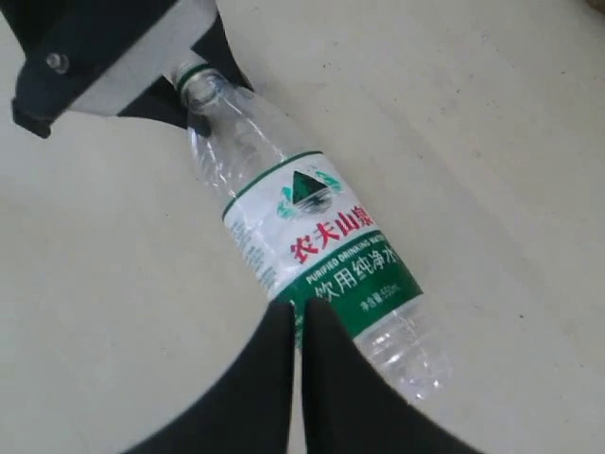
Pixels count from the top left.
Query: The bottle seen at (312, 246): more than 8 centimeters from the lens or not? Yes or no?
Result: yes
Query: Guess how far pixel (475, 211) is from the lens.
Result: 26.0 centimeters
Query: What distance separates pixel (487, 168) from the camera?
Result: 26.3 centimeters
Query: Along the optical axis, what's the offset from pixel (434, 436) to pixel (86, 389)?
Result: 24.0 centimeters
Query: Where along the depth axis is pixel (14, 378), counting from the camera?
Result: 31.9 centimeters
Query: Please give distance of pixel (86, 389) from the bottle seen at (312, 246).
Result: 20.7 centimeters
